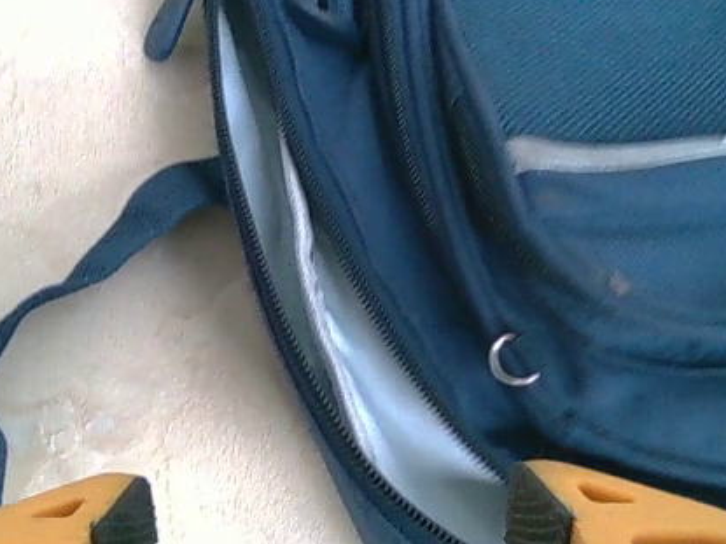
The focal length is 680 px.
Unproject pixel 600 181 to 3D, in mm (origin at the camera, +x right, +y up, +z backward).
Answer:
(60, 23, -176)

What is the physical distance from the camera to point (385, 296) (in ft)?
0.525

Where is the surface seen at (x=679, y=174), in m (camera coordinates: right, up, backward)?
(0.083, 0.026, -0.183)

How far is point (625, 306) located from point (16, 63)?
168 millimetres

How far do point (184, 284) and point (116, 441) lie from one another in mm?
44

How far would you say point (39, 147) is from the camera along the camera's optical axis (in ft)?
0.564

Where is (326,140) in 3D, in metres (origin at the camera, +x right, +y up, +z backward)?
(-0.009, 0.033, -0.168)

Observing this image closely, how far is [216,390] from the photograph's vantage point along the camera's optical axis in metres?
0.184

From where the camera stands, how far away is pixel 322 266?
163 millimetres

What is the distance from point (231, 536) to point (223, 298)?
0.206 feet

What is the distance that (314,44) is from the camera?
17.5 cm

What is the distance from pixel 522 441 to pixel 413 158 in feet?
0.248

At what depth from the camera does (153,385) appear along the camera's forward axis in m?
0.175

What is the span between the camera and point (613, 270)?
172 millimetres

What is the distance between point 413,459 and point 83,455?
0.262 feet

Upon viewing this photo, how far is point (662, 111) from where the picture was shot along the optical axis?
0.188 meters

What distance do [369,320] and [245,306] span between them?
4.7 cm

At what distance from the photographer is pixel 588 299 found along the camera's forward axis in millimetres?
168
